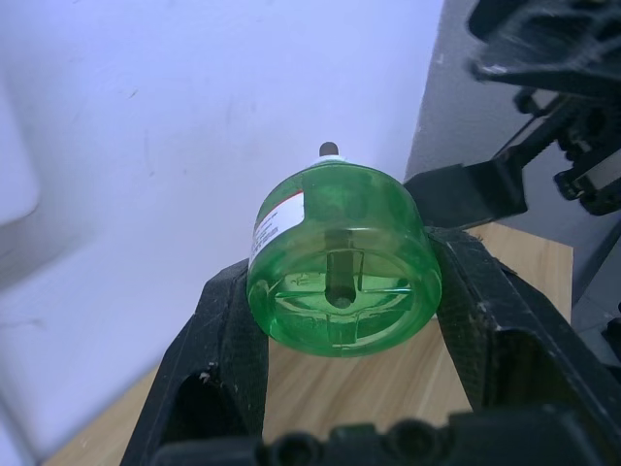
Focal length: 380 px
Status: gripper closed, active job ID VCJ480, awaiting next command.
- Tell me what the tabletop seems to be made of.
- Wood or wood laminate
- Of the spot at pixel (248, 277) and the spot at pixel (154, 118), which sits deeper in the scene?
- The spot at pixel (154, 118)
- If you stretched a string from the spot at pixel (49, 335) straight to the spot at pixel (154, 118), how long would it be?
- 15.1 cm
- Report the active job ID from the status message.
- VCJ480
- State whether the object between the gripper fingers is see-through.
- Yes, the held object is see-through.
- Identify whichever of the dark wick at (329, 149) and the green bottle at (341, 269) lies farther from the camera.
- The dark wick
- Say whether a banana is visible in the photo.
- No, none is visible
